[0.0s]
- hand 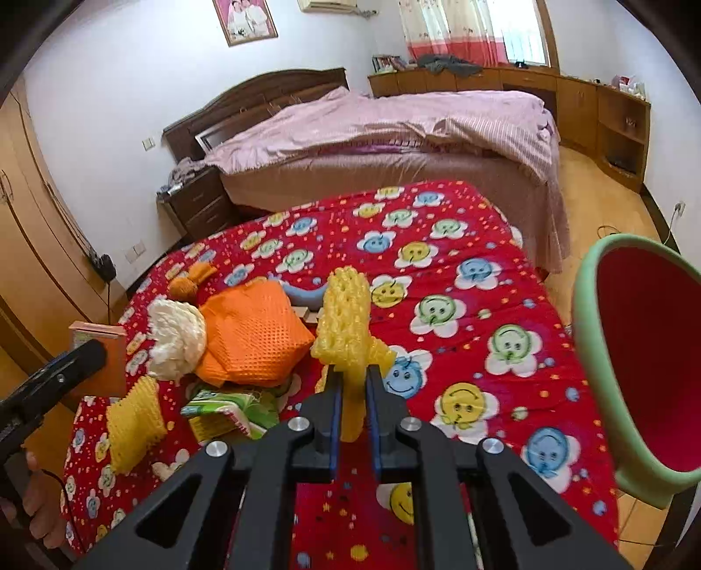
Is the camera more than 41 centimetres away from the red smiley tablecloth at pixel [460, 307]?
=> no
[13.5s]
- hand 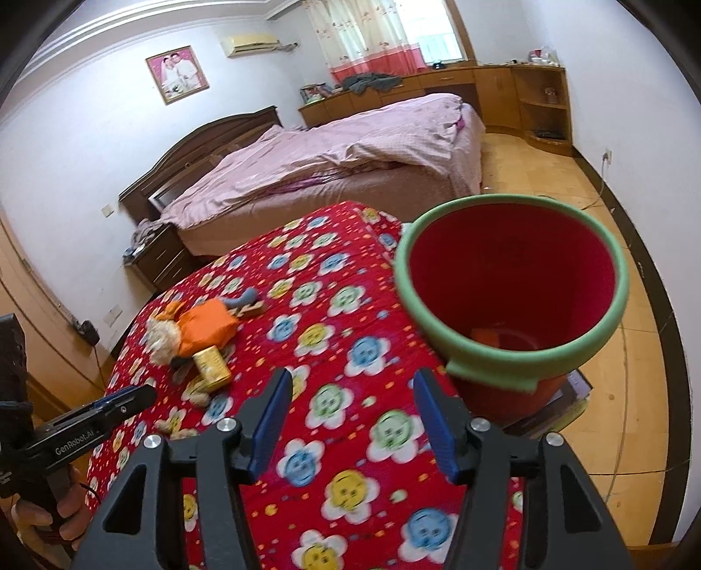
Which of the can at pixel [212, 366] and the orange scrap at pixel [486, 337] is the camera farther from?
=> the orange scrap
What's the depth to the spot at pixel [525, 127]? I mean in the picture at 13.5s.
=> about 175.5 centimetres
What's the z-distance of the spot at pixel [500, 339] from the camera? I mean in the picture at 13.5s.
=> about 38.9 centimetres
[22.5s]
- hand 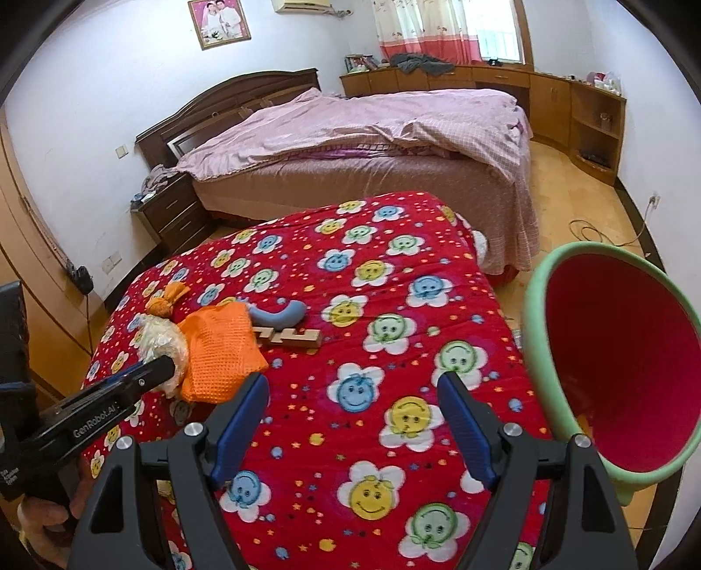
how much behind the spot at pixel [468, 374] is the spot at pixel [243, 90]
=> about 153.8 centimetres
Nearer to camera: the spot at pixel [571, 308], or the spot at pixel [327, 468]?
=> the spot at pixel [327, 468]
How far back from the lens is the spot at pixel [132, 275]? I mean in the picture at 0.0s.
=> about 154.1 centimetres
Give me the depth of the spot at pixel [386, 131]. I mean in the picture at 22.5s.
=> about 74.6 centimetres
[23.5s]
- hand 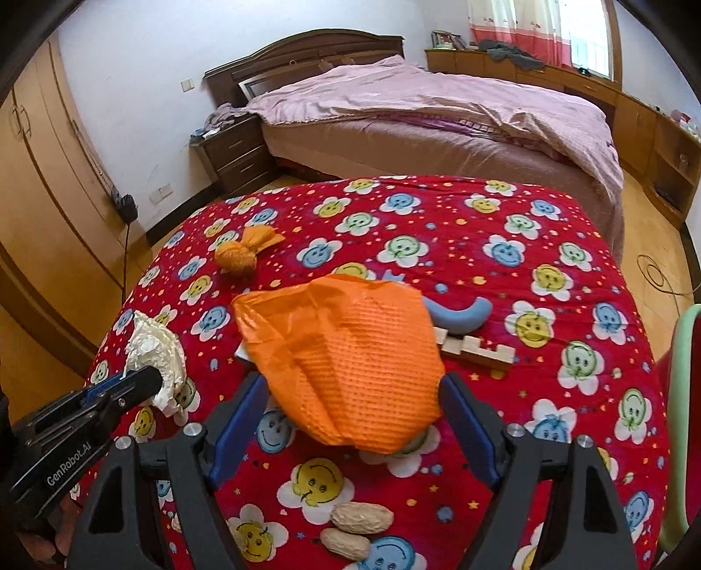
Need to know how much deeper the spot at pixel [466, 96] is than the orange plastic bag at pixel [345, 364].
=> about 70.1 centimetres
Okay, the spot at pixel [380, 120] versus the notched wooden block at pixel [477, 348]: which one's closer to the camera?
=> the notched wooden block at pixel [477, 348]
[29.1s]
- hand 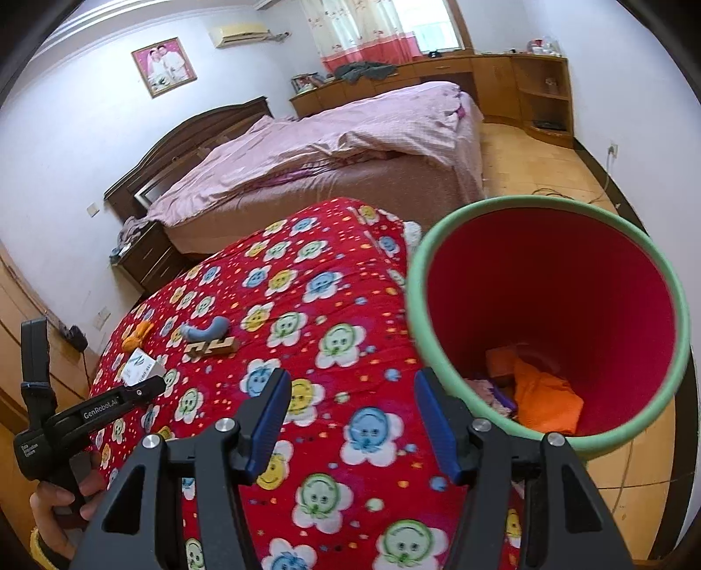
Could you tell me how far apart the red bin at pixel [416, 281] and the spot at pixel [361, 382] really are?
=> about 8.2 centimetres
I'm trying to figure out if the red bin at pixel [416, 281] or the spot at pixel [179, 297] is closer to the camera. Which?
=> the red bin at pixel [416, 281]
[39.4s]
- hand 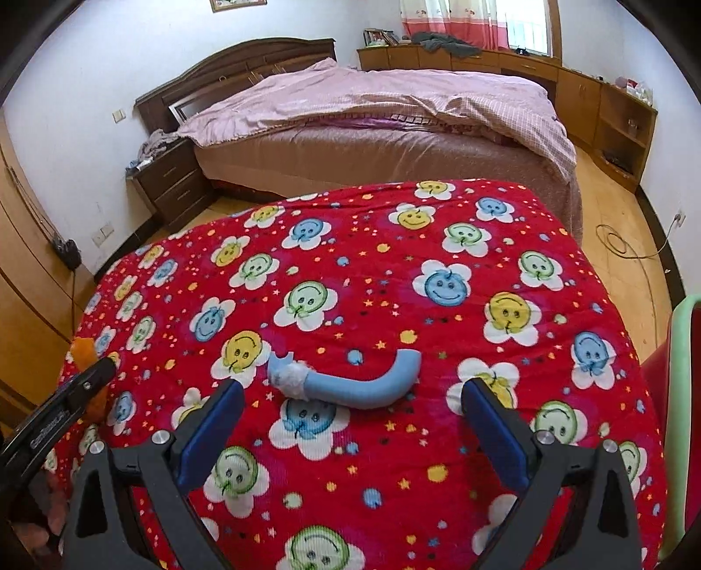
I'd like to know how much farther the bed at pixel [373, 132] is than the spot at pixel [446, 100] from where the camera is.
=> about 13.6 centimetres
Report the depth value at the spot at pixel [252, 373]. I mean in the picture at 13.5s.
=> about 25.2 centimetres
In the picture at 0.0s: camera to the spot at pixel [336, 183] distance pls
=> about 99.0 centimetres
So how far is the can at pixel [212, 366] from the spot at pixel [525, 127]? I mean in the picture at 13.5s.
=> about 293.8 centimetres
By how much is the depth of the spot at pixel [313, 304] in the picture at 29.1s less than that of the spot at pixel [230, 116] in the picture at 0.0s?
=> 141.5 centimetres
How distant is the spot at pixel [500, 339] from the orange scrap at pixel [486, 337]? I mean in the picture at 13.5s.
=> about 2.7 centimetres
